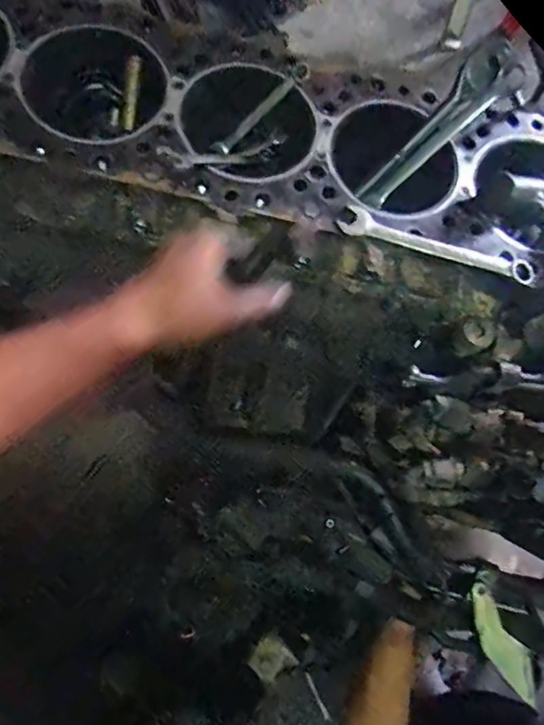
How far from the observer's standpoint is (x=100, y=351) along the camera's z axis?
31.6 cm

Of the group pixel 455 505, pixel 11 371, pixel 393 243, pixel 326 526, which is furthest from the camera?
pixel 326 526

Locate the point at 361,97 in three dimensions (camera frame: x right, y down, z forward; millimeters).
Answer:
(96, -286, 562)

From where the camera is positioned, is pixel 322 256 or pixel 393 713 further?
pixel 393 713

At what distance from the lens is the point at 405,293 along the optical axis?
1.778 ft

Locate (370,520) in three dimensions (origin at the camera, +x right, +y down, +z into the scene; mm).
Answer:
(116, 188, 620)

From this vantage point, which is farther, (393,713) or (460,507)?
(393,713)

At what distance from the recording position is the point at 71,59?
56.3 cm

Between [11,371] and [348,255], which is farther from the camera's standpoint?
[348,255]

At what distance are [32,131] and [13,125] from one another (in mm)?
19

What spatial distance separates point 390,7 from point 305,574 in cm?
161.8

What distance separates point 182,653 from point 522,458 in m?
0.459

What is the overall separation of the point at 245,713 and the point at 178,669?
9.8 centimetres

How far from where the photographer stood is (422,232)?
53.0 cm

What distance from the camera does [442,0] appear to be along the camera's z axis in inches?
61.24

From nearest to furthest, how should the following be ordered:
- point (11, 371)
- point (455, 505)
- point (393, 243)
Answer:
point (11, 371) → point (393, 243) → point (455, 505)

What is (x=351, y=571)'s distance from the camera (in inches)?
24.67

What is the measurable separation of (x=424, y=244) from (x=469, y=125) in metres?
0.167

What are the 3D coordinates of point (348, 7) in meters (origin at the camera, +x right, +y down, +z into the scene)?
(0.209, -0.972, 1.428)

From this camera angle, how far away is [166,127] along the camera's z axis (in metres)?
0.518

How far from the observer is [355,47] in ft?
4.926

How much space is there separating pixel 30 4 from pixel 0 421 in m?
0.473

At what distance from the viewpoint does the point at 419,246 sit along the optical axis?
1.698 ft
